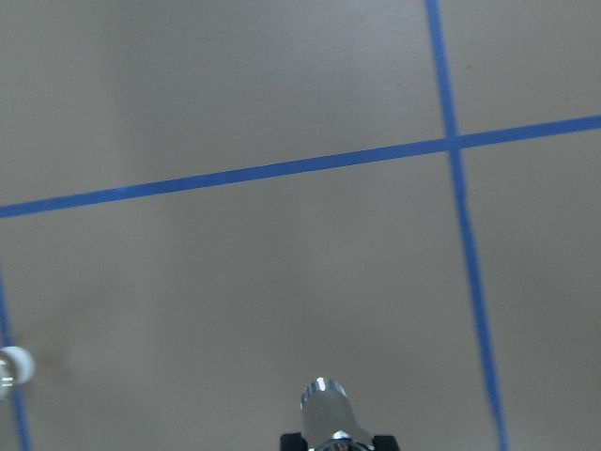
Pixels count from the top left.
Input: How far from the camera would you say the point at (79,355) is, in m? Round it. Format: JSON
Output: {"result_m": 0.35}
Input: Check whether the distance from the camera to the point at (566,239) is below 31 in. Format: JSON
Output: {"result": true}
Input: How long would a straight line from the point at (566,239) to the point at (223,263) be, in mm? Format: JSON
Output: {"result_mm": 264}
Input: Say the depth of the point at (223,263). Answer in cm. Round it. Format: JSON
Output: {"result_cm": 34}
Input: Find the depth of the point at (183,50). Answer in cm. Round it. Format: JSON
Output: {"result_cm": 34}
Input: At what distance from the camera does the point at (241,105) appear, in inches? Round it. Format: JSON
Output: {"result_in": 13}
